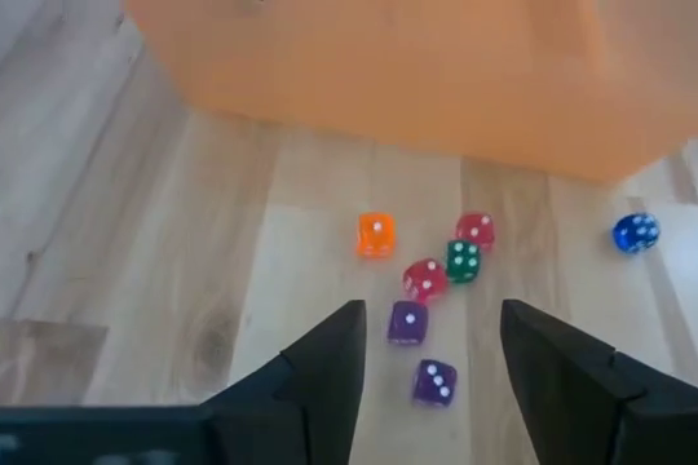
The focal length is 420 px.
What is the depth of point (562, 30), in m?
0.273
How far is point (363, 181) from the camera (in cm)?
19.3
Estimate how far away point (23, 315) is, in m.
0.144
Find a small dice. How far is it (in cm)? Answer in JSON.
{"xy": [424, 279], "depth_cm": 16.1}
